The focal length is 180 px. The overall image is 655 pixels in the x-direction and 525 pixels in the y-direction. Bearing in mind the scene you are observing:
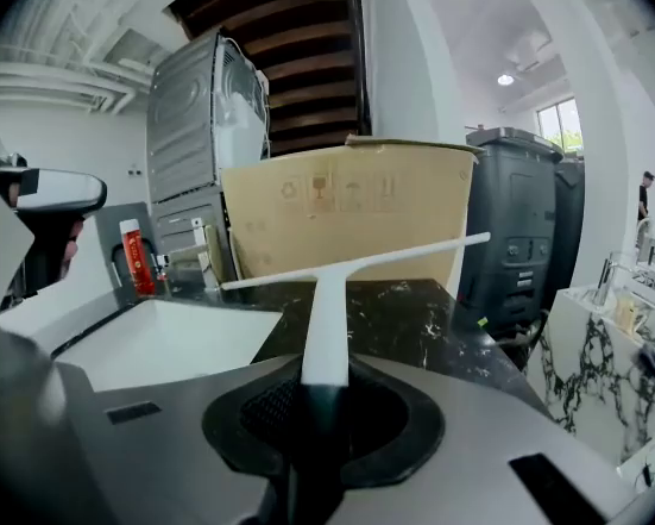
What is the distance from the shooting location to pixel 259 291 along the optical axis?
13.77 inches

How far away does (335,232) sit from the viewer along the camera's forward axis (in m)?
0.344

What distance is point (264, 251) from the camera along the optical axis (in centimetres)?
40.1

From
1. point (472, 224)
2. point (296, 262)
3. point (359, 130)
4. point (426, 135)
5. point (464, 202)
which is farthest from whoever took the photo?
point (359, 130)

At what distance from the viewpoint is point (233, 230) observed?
39.9cm

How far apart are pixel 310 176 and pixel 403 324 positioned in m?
0.286

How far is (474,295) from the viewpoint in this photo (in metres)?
0.651

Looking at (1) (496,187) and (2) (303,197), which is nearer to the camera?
(2) (303,197)

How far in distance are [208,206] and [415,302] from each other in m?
0.800

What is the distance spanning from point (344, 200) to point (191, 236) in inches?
29.88

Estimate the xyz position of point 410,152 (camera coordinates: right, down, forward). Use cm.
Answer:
(13.6, -18.1, 25.3)

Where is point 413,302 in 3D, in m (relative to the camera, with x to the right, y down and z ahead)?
(0.142, 0.068, 0.277)

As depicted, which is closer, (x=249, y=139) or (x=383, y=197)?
(x=383, y=197)

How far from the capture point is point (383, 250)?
0.342 metres

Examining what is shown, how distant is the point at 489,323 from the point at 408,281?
692mm

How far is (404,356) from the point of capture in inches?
7.13

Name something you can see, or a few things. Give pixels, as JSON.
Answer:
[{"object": "squeegee", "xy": [326, 305]}]

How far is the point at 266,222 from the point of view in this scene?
1.199 feet
